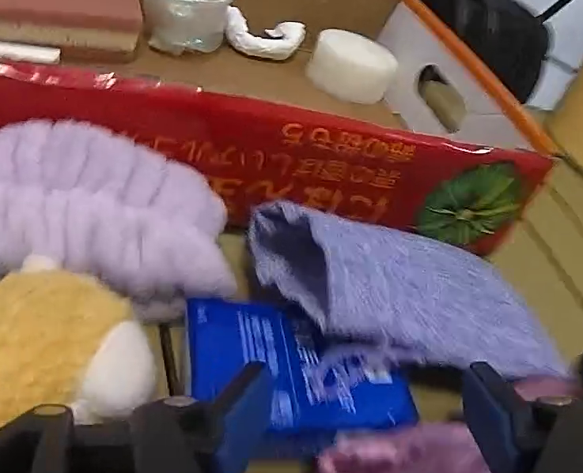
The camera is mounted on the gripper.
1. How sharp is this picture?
The picture is rather soft and blurry, especially toward the bottom and right edges.
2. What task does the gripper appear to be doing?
Possibly picking up or sorting assorted items
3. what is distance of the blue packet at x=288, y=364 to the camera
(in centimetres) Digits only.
18.2
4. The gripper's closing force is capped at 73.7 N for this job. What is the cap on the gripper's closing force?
73.7 N
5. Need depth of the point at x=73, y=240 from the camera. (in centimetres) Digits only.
17.3
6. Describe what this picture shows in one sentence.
Soft items in lavender, yellow and pink lie with a bluish cloth and a blue packet beside an open red cardboard box holding several small objects, with dark gripper fingers in the foreground.
